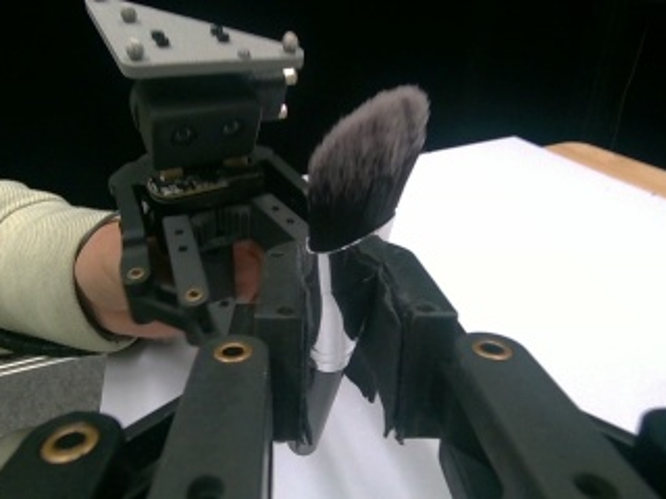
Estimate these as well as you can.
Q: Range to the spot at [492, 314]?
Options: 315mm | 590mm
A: 315mm
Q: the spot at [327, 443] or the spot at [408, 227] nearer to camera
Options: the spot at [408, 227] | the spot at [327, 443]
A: the spot at [327, 443]
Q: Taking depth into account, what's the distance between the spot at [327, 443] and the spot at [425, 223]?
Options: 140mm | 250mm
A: 250mm
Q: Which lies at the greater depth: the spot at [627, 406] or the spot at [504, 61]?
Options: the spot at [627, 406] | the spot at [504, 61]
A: the spot at [504, 61]
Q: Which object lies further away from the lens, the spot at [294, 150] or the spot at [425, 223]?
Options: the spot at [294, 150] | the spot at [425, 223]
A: the spot at [294, 150]
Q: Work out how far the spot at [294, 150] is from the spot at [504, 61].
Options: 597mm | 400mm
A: 597mm
